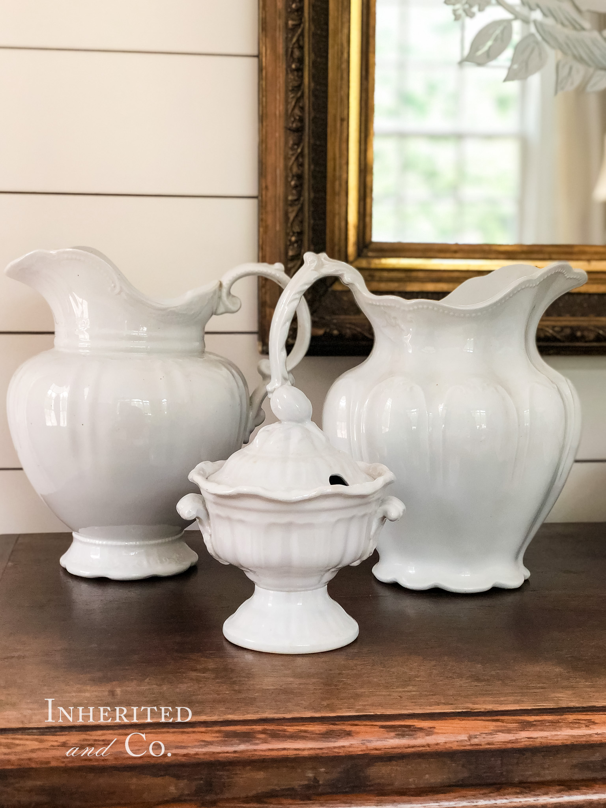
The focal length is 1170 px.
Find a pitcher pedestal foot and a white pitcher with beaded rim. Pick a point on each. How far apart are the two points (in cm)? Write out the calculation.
Pitcher pedestal foot: pixel (451, 575), depth ≈ 105.5 cm
White pitcher with beaded rim: pixel (457, 420), depth ≈ 101.0 cm
Difference in the image plane ≈ 14.1 cm
Depth difference = 105.5 − 101.0 = 4.5 cm
Distance = √(difference in the image plane² + depth difference²) = √(14.1² + 4.5²) = 14.8 cm
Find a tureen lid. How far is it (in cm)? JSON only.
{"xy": [292, 453], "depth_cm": 92.6}
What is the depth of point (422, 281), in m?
1.259
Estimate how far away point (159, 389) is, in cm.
104.1
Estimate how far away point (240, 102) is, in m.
1.255
